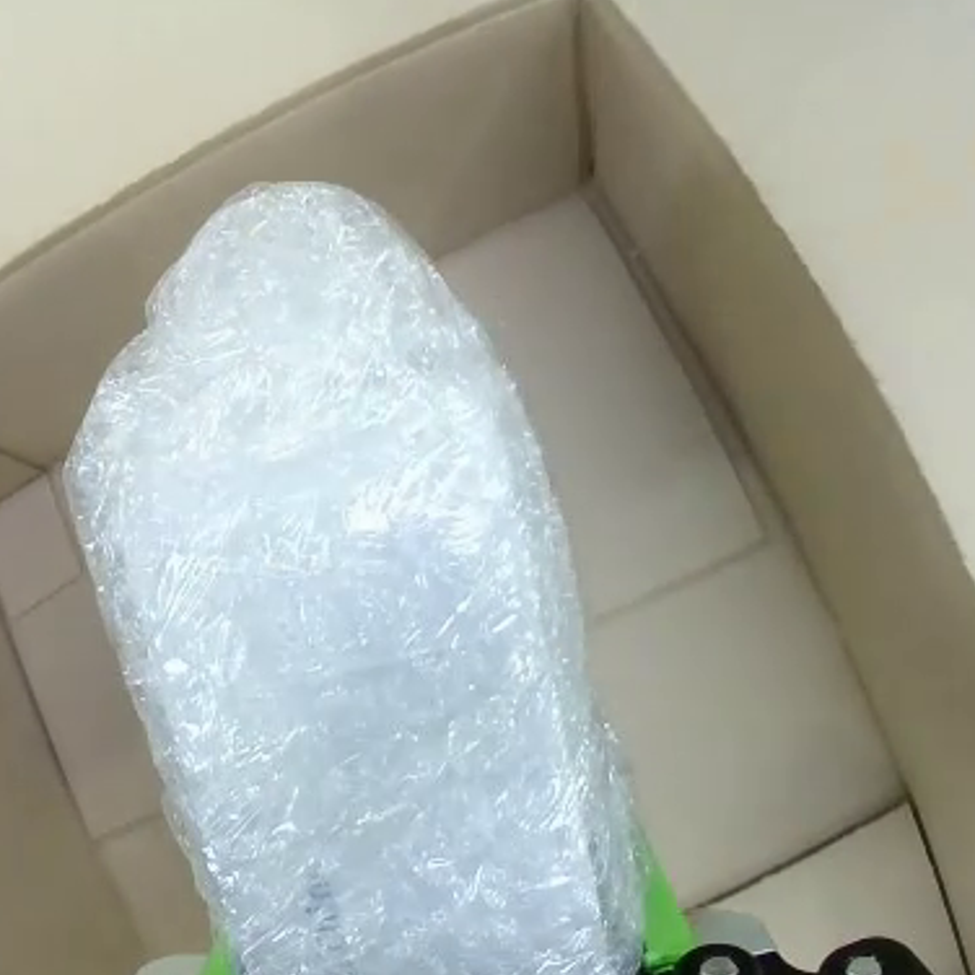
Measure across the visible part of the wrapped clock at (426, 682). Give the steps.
Real size ≈ 5.0 cm
Endpoints: (158, 769), (582, 632)
Apparent size = √((582 - 158)² + (769 - 632)²) = 446 px
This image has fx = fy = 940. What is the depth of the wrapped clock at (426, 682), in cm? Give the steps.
Depth = focal length · real size / apparent size = 940 · 5.0 / 446 = 10.5 cm
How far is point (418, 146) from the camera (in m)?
0.22
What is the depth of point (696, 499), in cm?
26.7
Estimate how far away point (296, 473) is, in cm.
9.5
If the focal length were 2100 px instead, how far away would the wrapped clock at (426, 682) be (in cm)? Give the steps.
Depth = focal length · real size / apparent size = 2100 · 5.0 / 446 = 23.5 cm
